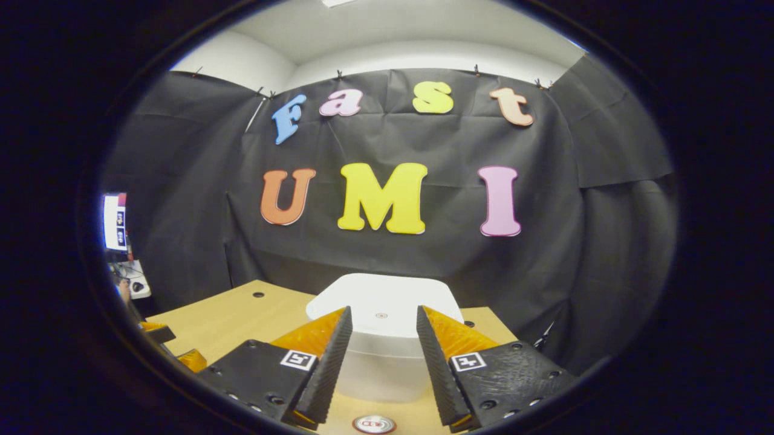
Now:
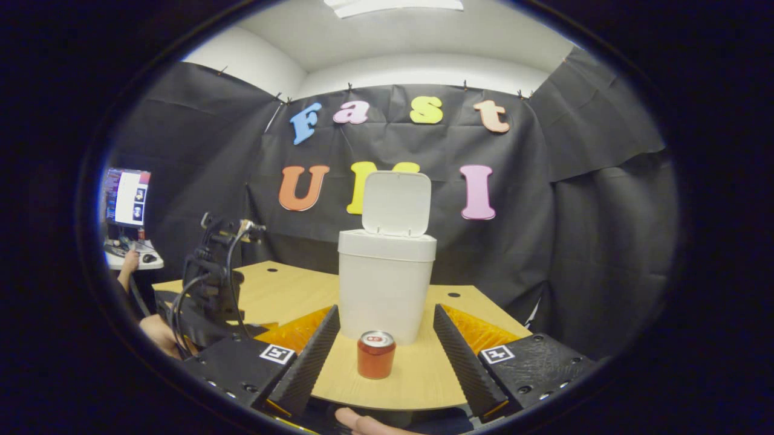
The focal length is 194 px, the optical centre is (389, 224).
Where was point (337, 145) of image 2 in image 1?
[324, 144]
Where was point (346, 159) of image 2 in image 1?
[335, 161]
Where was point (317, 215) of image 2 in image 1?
[304, 231]
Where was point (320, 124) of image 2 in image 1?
[305, 119]
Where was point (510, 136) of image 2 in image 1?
[534, 131]
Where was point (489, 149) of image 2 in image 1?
[512, 146]
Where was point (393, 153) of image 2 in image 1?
[393, 152]
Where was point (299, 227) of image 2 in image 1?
[285, 244]
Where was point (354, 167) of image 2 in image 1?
[345, 169]
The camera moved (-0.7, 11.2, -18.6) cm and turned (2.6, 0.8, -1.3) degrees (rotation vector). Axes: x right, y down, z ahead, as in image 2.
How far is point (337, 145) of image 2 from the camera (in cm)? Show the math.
Match in image 1: (324, 144)
Lens distortion: too large to triangulate
Depth ≈ 100.3 cm
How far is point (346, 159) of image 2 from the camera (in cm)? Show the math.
Match in image 1: (335, 161)
Lens distortion: too large to triangulate
Depth ≈ 98.5 cm
